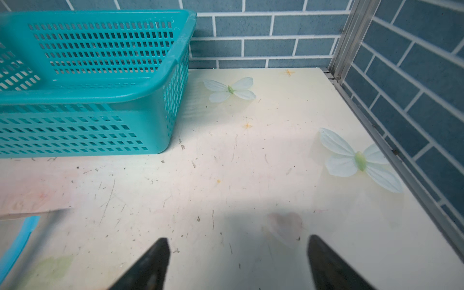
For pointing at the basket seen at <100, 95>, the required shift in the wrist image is up.
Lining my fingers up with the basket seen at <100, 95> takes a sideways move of 102 mm left.
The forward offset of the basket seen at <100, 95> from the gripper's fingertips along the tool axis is 70 mm.
